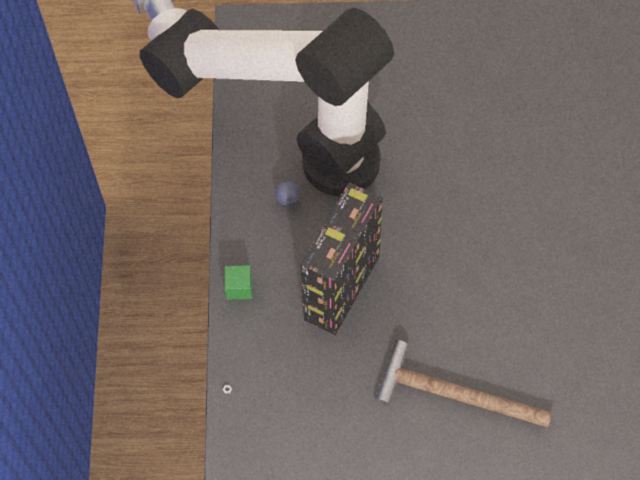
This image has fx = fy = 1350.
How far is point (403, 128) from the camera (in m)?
2.47
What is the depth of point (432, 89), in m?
2.51
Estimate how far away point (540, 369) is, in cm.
225.6
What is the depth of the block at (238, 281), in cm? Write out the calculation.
Actual size: about 5.5 cm
Opposite edges: (238, 266), (238, 298)
Size in the image = 298 - 266 = 32 px
Distance = focal length * actual size / size in the image = 1350 * 5.5 / 32 = 232.0 cm
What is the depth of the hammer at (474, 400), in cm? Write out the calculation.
Actual size: about 28.2 cm
Opposite edges: (384, 370), (548, 425)
Size in the image = sqrt((548 - 384)^2 + (425 - 370)^2) = 173 px
Distance = focal length * actual size / size in the image = 1350 * 28.2 / 173 = 220.1 cm
